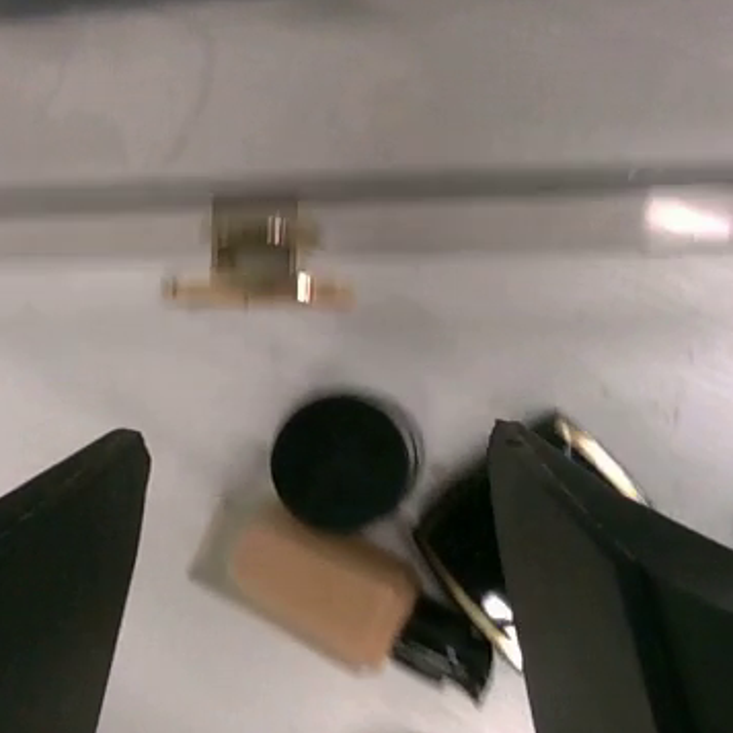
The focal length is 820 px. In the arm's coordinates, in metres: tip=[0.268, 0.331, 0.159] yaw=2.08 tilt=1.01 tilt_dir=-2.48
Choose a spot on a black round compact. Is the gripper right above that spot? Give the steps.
Black round compact: pixel (348, 450)
Spot straight below the gripper: (410, 439)
Offset right in the picture ≈ -0.019 m
Offset up in the picture ≈ -0.003 m
Picture right, in the arm's axes = (cos(yaw), sin(yaw)) = (cos(2.08), sin(2.08)) = (-0.487, 0.873)
Picture up, in the arm's axes = (-sin(yaw), cos(yaw)) = (-0.873, -0.487)
Move = offset right × picture right + offset up × picture up = -0.019 × (-0.487, 0.873) + (-0.003) × (-0.873, -0.487) = (0.012, -0.015) m
New position = tip + move = (0.268, 0.331) + (0.012, -0.015) = (0.280, 0.316) m
Length of the move = √(0.012² + (-0.015)²) = 0.019 m
Lined up (within 0.02 m)? 0.019 < 0.02, so yes
